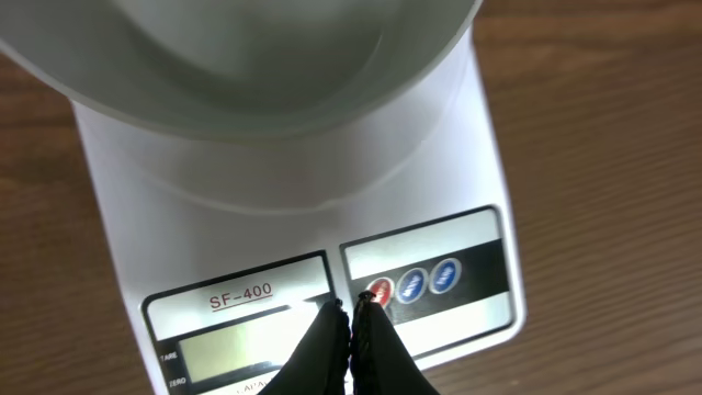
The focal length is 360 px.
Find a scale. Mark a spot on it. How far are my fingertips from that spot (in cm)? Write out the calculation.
Where the fingertips would meet: pixel (350, 324), depth: about 9.5 cm
Scale: pixel (264, 228), depth: about 13.2 cm
Ahead = object depth - fingertip depth = 13.2 - 9.5 = 3.7 cm
Right of the fingertips: about -3.2 cm
Down from the fingertips: about -2.2 cm
Straight-line distance = sqrt(ahead^2 + right^2 + down^2) = sqrt(3.7^2 + (-3.2)^2 + (-2.2)^2) = 5.4 cm
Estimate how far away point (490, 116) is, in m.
0.171
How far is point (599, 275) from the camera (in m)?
0.179
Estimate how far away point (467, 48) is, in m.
0.146
